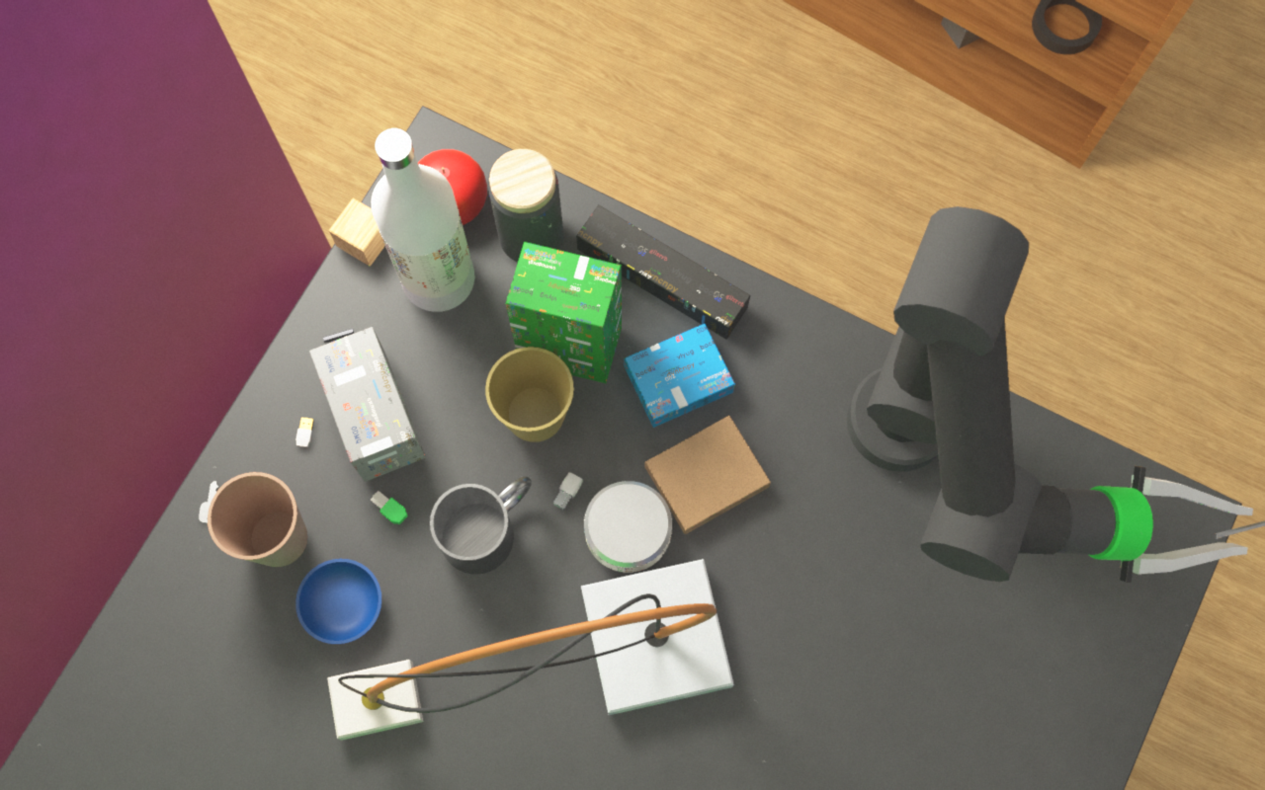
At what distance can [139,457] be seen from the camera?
2.02 meters

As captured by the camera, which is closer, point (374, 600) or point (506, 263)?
point (374, 600)

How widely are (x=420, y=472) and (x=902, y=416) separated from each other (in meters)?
0.48

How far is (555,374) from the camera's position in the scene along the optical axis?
4.663 feet

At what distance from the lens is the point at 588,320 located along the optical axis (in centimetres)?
131.4

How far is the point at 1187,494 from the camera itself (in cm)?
130.7

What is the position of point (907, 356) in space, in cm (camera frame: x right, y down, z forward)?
(23.4, -3.2, 123.3)

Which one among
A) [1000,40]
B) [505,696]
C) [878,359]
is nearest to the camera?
[505,696]

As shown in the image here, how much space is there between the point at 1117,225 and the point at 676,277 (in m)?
1.18

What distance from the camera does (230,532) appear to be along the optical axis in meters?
1.37

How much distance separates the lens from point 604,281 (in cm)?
132.4

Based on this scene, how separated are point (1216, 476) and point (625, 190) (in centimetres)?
103.5

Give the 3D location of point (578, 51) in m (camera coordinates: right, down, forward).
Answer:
(-0.091, -0.582, 2.461)

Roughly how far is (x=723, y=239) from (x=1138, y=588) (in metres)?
1.10

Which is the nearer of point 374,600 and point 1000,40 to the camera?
point 374,600

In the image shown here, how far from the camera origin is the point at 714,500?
141.8 centimetres

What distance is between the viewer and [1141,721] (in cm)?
137.8
